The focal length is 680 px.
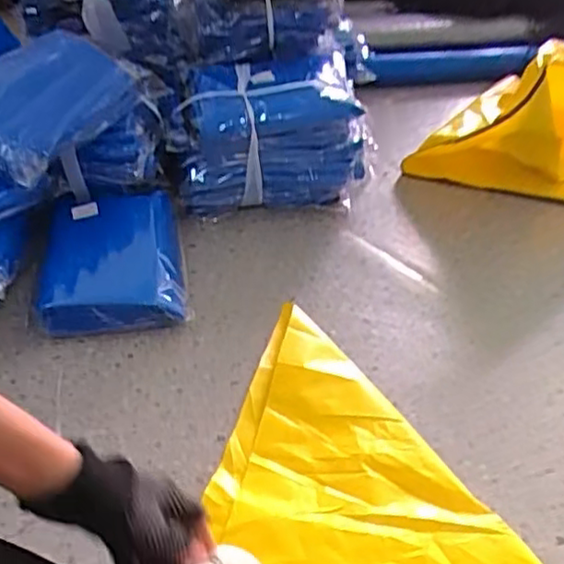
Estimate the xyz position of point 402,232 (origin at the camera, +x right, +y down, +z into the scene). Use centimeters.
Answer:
(21.2, -8.4, 119.5)

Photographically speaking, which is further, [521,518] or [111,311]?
[111,311]

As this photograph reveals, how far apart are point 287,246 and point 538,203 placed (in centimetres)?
49.1

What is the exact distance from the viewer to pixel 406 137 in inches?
57.22

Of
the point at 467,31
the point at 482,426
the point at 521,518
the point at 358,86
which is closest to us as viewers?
the point at 521,518

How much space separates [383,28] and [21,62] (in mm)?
978

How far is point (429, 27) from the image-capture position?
1687 millimetres

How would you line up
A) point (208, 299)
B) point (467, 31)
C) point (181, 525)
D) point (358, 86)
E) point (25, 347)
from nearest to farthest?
point (181, 525) < point (25, 347) < point (208, 299) < point (358, 86) < point (467, 31)

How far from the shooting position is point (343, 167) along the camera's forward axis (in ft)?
3.924

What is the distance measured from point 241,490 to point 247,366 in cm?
20.0

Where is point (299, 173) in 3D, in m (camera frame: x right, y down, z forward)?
(0.032, -0.182, 1.184)

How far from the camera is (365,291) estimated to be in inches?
41.26

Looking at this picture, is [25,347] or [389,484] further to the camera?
[25,347]

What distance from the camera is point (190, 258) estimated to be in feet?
3.670

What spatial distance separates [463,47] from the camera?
5.285ft

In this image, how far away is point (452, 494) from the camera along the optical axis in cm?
74.8

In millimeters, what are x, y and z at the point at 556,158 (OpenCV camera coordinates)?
(501, -223, 1246)

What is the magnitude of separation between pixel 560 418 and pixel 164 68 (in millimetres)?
927

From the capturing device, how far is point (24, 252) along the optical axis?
3.362 feet

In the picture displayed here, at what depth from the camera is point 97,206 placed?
3.639 feet

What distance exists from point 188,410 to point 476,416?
37.6cm

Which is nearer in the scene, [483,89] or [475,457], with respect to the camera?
[475,457]

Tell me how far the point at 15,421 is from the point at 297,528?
0.419 metres
